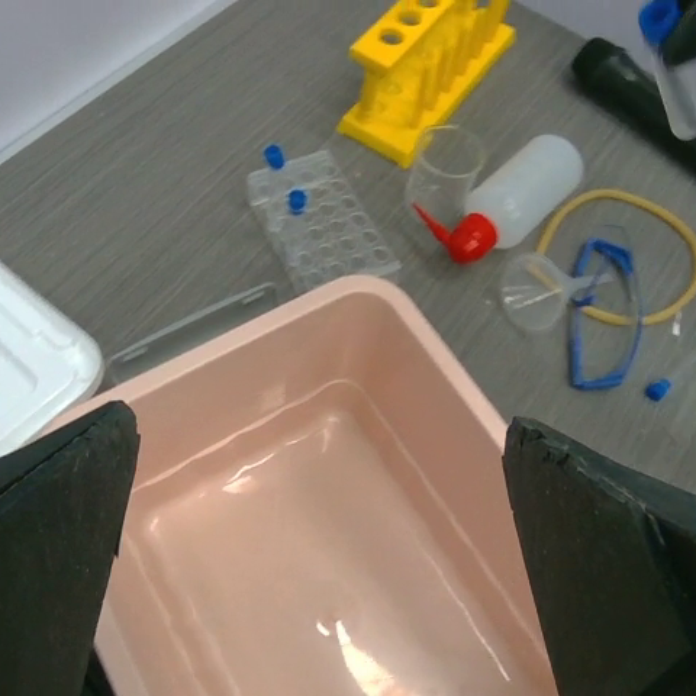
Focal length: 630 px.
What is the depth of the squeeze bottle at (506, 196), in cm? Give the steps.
True size ≈ 5.8 cm
Edges: (493, 174), (529, 234)
Size in the image = √((529 - 493)² + (234 - 174)²) = 70 px
Depth = focal length · true size / size in the image = 630 · 5.8 / 70 = 52.2 cm
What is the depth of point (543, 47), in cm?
68.4
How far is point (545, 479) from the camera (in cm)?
12.1
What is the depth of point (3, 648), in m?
0.088
